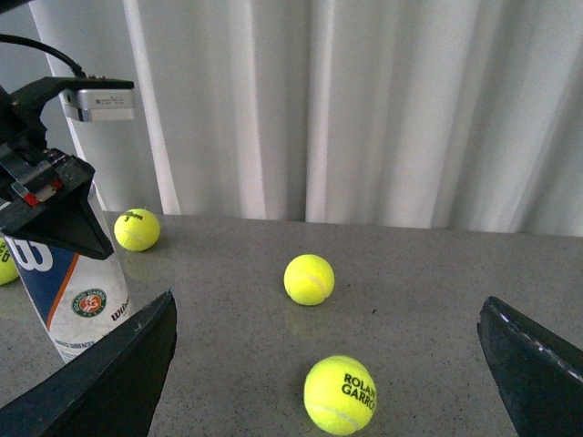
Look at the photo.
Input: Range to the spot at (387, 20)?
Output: Roughly 52 cm
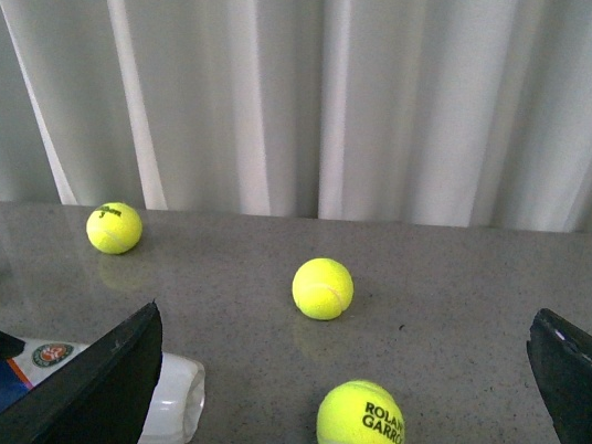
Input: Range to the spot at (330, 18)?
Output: Roughly 54 cm
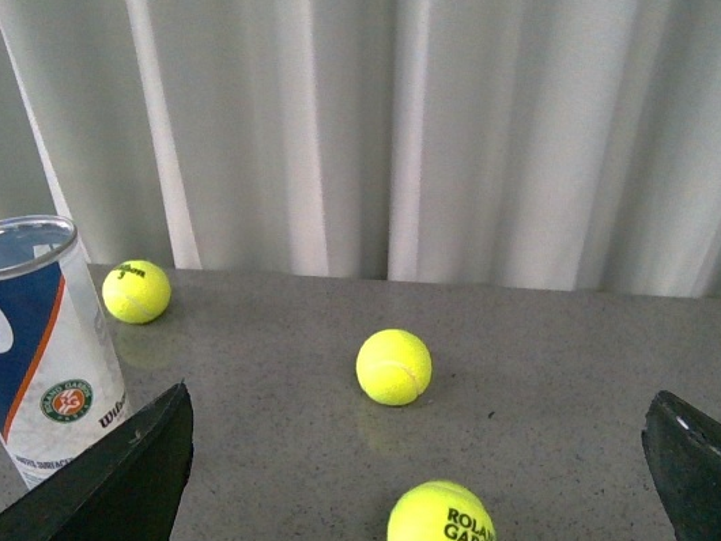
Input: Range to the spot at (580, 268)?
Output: Roughly 67 cm
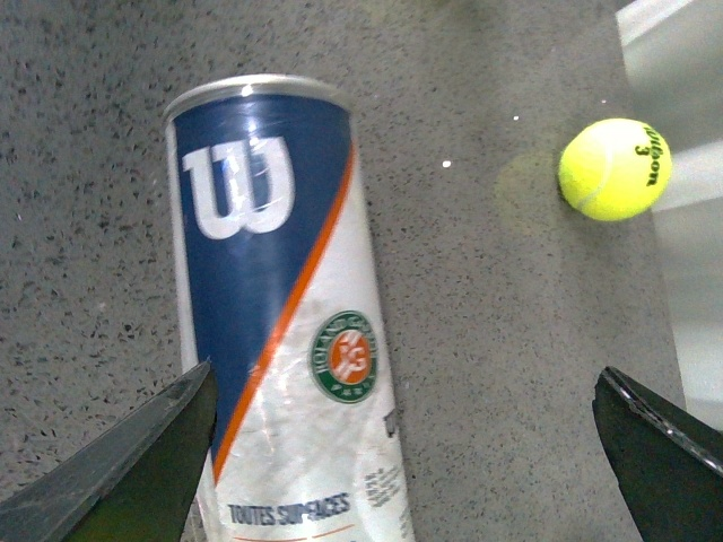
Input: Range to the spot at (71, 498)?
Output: Roughly 6 cm
